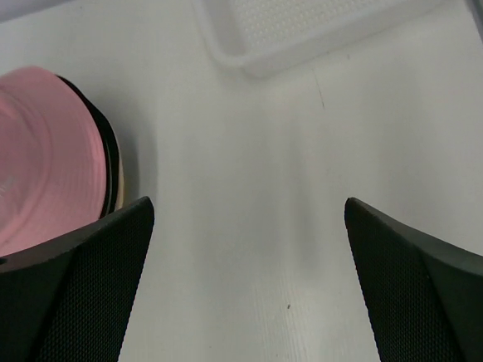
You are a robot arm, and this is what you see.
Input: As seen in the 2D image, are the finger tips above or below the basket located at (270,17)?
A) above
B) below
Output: B
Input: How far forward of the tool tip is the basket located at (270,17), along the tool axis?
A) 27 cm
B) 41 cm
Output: B
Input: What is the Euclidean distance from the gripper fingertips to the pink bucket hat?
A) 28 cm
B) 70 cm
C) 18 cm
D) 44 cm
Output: A
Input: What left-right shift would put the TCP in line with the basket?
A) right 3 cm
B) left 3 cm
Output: A
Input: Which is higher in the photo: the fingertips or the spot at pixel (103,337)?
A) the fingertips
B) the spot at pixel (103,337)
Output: A
